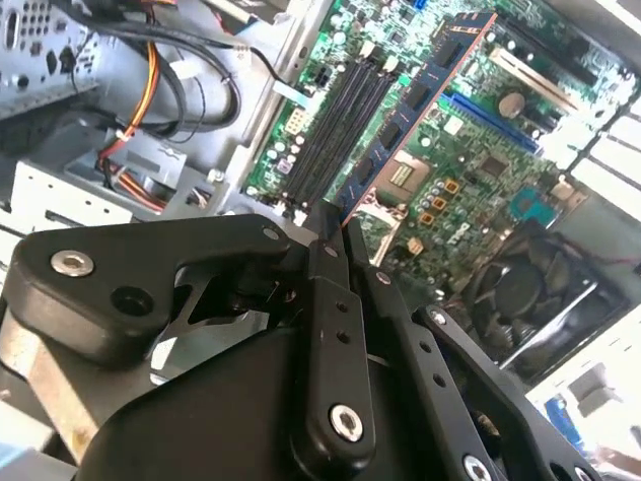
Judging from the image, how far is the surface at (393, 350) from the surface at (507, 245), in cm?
28.5 cm.

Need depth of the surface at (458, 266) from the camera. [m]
0.410 m.

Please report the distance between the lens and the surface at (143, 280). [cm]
7.3 cm.

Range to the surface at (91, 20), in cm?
25.6 cm.

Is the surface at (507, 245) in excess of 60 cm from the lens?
No.

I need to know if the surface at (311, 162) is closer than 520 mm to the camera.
Yes.

